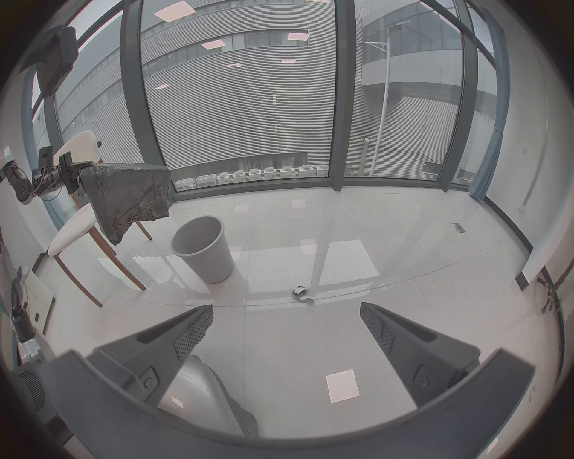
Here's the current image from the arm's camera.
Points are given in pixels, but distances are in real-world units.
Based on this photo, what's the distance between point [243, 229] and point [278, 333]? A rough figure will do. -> They're about 311 mm apart.
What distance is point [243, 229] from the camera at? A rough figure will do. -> That's 469 mm.
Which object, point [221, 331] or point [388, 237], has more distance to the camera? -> The more distant is point [388, 237].
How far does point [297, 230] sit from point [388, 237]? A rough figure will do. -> Straight line: 280 mm.
